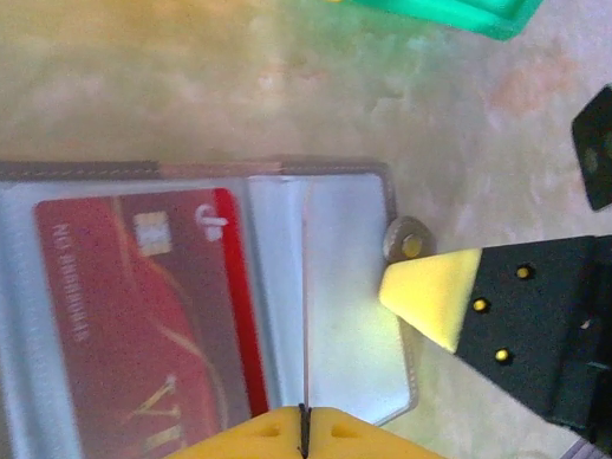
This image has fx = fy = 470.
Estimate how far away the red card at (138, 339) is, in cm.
12.8
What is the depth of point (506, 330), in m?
0.15
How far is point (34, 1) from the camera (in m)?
0.12
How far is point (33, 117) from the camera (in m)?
0.12
